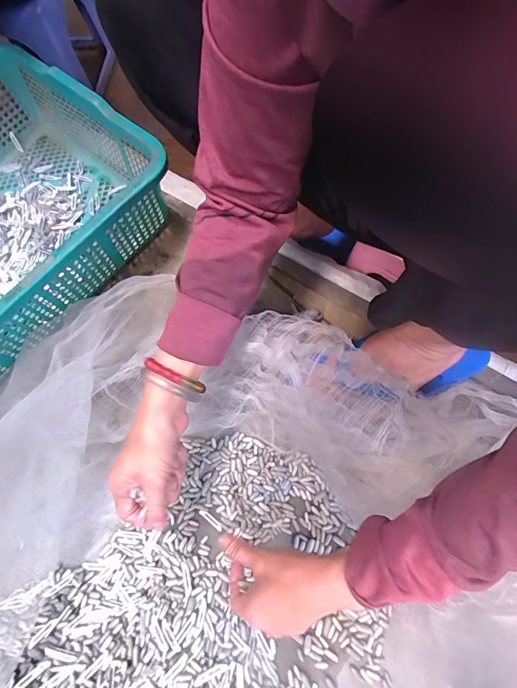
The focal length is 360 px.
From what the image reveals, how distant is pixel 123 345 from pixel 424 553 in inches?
14.89

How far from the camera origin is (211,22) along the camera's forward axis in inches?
9.46

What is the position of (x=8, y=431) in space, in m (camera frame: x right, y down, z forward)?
(-0.292, 0.103, 0.424)

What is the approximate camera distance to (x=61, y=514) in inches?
15.54

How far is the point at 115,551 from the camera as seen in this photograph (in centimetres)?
41.9

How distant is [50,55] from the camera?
0.700 metres

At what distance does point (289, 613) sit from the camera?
0.302 meters

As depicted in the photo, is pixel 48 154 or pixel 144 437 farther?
pixel 48 154

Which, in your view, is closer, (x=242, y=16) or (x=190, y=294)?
(x=242, y=16)

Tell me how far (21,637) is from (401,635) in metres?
0.398

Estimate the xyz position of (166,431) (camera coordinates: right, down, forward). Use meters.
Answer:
(-0.084, 0.080, 0.329)

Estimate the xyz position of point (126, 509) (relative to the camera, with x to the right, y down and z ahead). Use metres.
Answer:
(-0.126, 0.157, 0.345)

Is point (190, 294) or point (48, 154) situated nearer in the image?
point (190, 294)

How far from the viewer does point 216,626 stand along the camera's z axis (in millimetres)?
387

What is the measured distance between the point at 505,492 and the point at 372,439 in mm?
99

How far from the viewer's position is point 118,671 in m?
0.359

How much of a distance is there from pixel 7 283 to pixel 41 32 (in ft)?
1.681

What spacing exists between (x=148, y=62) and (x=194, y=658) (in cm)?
54.3

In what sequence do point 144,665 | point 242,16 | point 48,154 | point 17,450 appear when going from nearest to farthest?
1. point 242,16
2. point 144,665
3. point 17,450
4. point 48,154

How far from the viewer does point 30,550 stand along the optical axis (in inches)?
14.78

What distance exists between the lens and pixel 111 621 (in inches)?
15.29

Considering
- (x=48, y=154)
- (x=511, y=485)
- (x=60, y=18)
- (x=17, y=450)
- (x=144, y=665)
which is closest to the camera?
(x=511, y=485)

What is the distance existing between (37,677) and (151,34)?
22.80 inches
